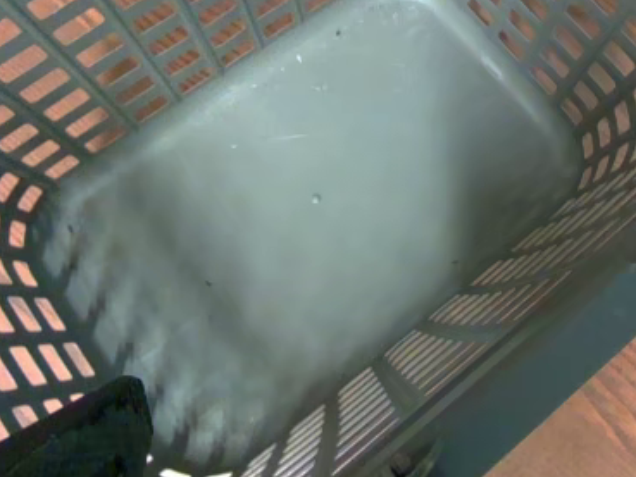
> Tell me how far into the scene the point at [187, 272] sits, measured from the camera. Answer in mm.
Looks like 407 mm.
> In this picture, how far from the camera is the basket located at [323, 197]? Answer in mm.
Roughly 407 mm from the viewpoint.
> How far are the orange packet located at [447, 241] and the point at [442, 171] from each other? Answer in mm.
There isn't an orange packet in this view.
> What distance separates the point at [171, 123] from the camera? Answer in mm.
It's roughly 419 mm from the lens.
